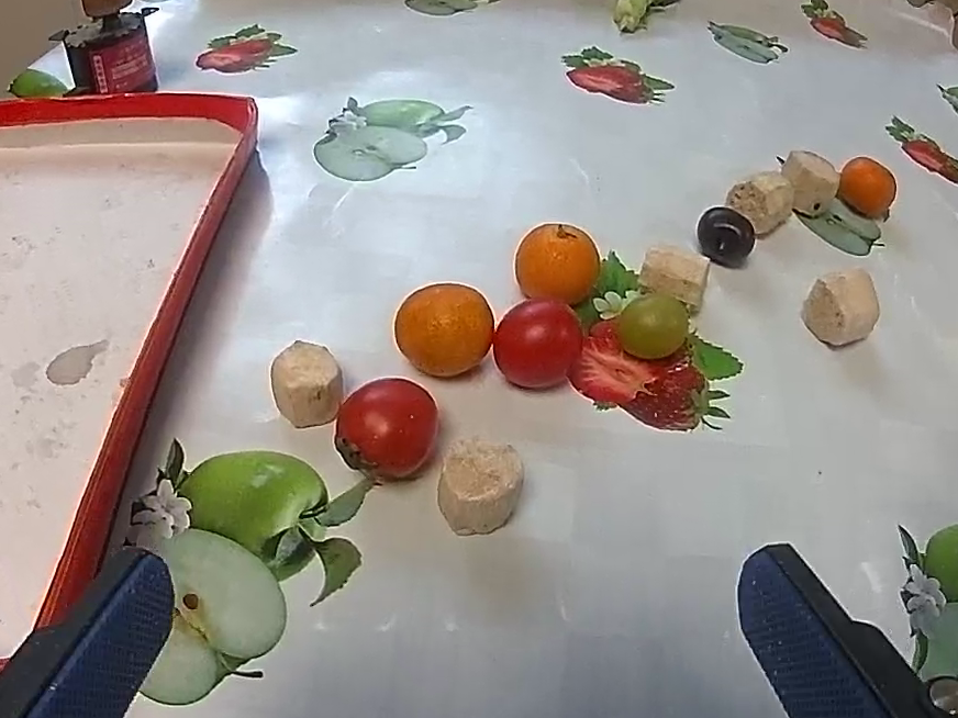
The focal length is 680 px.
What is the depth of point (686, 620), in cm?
18.9
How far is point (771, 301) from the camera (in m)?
0.287
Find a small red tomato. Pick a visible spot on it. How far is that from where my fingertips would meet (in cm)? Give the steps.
Where the fingertips would meet: at (453, 533), depth ~ 13.1 cm
Small red tomato: at (539, 337), depth ~ 23.3 cm
Ahead = object depth - fingertip depth = 23.3 - 13.1 = 10.2 cm
Right of the fingertips ~ 3.0 cm
Down from the fingertips ~ -4.1 cm
Total distance = sqrt(ahead**2 + right**2 + down**2) = sqrt(10.2**2 + 3.0**2 + (-4.1)**2) = 11.4 cm
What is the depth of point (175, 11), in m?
0.509
